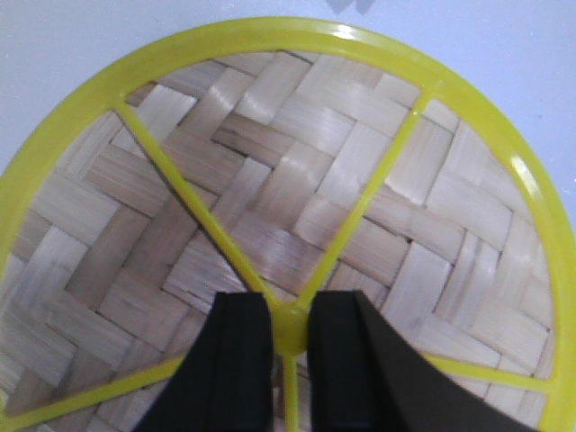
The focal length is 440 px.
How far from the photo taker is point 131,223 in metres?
0.147

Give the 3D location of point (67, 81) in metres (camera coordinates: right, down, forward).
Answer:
(-0.151, -0.086, 0.309)

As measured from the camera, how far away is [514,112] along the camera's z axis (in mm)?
347

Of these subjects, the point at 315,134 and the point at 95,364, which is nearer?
the point at 95,364

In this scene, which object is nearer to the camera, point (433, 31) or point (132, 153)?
point (132, 153)

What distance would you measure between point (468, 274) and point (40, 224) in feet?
0.474

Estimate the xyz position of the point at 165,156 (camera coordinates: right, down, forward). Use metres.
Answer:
(-0.041, -0.017, 0.152)

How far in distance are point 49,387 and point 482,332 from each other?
0.450ft

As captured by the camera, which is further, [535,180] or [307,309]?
[535,180]

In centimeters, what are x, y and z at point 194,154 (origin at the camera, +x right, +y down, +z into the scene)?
(-3.1, -1.8, 15.2)

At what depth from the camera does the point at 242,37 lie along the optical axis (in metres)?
0.165

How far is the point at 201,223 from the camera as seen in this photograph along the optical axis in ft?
0.476

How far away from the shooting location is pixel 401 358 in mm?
86

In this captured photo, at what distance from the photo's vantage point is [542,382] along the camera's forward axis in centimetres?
14.9

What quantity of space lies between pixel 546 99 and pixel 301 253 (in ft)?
1.011

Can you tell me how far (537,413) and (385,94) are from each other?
0.120m

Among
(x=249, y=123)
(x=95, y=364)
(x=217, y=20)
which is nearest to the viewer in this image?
(x=95, y=364)

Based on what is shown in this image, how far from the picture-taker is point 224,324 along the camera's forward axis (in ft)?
0.326

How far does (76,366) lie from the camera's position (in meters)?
0.136

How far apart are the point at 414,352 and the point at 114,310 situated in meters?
0.094

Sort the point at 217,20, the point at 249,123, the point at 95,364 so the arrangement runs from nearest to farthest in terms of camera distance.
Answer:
1. the point at 95,364
2. the point at 249,123
3. the point at 217,20

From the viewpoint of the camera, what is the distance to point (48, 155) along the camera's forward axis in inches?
6.07

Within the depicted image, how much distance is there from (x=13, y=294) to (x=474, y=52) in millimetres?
351
